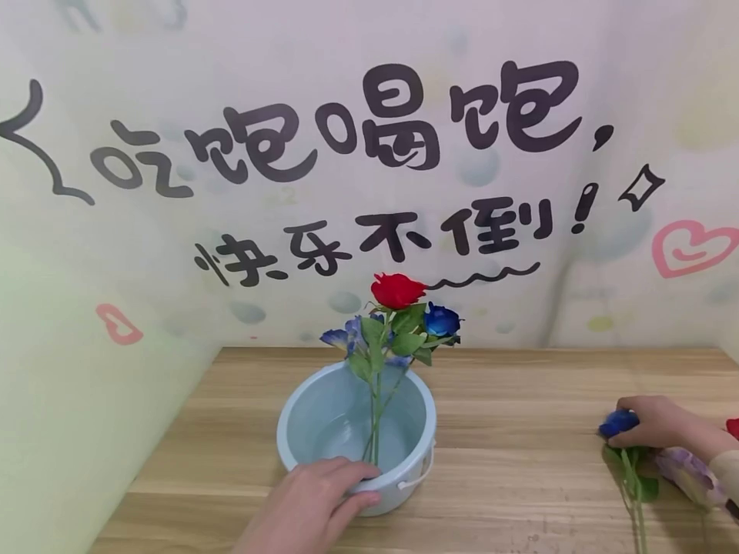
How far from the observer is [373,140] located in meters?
0.47

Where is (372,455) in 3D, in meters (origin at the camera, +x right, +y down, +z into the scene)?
(0.006, 0.267, 0.502)

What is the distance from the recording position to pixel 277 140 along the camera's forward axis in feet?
1.55

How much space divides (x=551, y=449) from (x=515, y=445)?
5.3 cm

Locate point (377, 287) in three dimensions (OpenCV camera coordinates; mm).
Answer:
(12, 16, 499)

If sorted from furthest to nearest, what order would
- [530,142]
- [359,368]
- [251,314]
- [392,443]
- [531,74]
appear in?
1. [251,314]
2. [392,443]
3. [359,368]
4. [530,142]
5. [531,74]

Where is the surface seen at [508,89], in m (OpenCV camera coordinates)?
(0.155, -0.231, 0.394)

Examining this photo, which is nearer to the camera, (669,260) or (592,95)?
(592,95)

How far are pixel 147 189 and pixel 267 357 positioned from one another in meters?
0.43

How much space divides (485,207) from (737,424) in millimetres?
508

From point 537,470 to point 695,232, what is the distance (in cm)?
45.9

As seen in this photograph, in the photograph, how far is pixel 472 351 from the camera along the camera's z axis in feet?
2.38

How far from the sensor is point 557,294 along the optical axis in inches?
23.82

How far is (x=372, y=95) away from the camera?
16.84 inches

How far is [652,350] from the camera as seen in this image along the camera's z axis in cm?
67.1

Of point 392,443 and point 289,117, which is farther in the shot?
point 392,443

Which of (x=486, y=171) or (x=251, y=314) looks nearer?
(x=486, y=171)

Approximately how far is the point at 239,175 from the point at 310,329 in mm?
356

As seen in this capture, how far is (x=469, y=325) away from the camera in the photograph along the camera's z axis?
67.8cm

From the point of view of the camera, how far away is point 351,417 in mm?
551

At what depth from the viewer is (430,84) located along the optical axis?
40.7 cm

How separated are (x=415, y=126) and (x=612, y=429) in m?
0.56

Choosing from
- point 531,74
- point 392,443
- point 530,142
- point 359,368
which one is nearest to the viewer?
point 531,74
